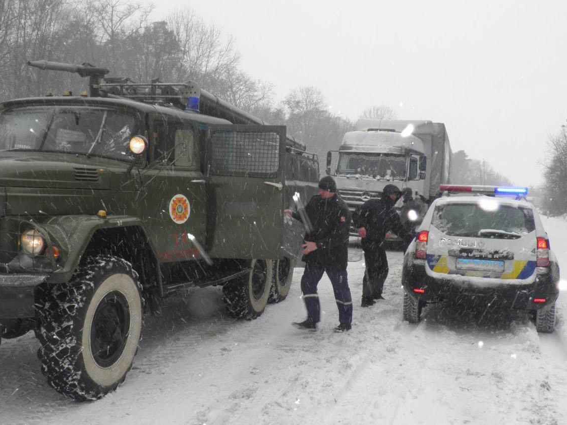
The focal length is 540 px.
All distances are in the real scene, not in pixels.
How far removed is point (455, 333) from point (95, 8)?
34.4 m

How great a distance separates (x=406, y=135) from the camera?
55.3 ft

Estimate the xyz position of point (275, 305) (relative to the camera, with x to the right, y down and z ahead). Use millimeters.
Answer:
(-118, 1354, 7885)

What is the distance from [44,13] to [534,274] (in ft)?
98.3

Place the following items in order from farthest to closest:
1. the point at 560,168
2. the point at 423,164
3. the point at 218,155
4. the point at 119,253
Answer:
the point at 560,168
the point at 423,164
the point at 218,155
the point at 119,253

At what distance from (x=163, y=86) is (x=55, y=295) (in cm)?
360

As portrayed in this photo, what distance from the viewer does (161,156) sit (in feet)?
17.1

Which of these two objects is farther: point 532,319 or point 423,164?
point 423,164

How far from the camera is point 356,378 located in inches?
185

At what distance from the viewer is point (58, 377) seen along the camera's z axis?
3.73m

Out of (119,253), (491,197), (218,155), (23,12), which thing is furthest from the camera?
(23,12)

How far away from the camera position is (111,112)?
16.3 feet

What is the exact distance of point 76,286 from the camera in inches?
150

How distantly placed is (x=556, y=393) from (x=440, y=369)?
3.07ft

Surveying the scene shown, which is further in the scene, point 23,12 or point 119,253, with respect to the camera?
point 23,12

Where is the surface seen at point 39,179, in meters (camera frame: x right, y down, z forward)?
(-1.79, -0.24, 3.85)

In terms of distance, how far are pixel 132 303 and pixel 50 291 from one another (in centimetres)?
74

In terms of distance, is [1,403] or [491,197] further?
[491,197]

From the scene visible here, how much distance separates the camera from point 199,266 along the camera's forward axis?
6048 mm

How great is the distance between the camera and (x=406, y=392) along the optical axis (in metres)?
4.40

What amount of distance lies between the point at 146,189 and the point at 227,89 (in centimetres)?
3828

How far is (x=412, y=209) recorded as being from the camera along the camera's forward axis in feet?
43.4

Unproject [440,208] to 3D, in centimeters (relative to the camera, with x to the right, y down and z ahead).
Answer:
(195, -4, 689)
